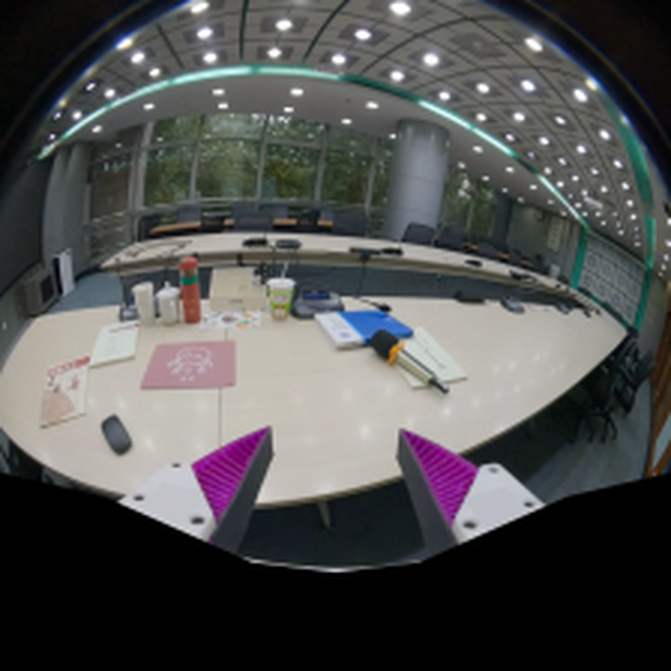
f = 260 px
In this image, the depth of the pink mouse mat at [193, 363] is roughly 62.4 centimetres.
The range from the camera to the pale round table at [316, 390] is 61.1 centimetres.
Point [229, 351] is at a depth of 69.6 centimetres.
